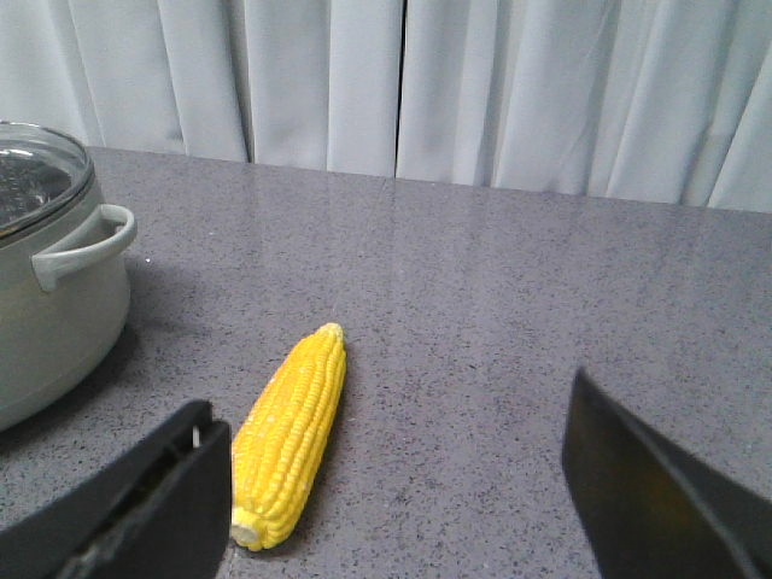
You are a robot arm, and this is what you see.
Am I to the right of the corn, meaning I should slide left? Answer yes or no.
yes
After a 4 inches push forward along its pointing axis, is the end effector still shy of the corn? Answer yes or no.
yes
